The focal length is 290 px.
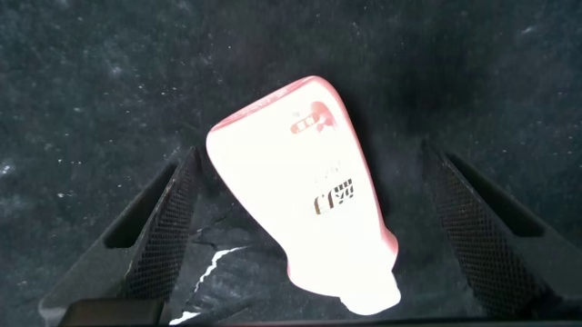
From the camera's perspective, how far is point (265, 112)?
0.10 m

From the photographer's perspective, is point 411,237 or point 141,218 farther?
point 411,237

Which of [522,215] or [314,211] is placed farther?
[314,211]

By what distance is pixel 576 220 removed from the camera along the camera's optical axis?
16.1 cm

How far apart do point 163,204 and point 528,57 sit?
0.530 feet

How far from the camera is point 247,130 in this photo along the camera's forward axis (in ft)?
0.34

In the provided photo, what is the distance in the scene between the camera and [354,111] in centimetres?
13.0

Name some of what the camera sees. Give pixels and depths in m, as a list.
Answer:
- flat pink tube (309,195): 0.111 m

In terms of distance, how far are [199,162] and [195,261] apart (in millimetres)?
55

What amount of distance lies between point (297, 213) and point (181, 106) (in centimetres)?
6.6

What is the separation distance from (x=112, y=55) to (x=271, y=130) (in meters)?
0.07

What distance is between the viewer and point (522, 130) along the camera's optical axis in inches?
5.53

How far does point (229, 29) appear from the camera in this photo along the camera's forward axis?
11.5 centimetres

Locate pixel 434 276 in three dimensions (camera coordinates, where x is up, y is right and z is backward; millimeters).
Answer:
(-65, 85, -166)

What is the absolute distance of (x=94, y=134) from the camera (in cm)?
12.4

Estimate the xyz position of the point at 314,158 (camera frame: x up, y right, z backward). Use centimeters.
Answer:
(0.1, 1.0, -10.7)

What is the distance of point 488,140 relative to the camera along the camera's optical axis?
0.14 meters
